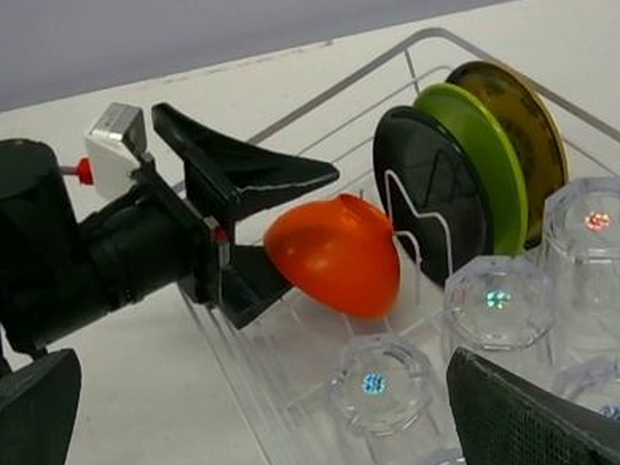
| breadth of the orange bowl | 98 mm |
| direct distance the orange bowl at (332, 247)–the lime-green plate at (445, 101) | 136 mm |
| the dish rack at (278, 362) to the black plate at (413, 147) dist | 207 mm |
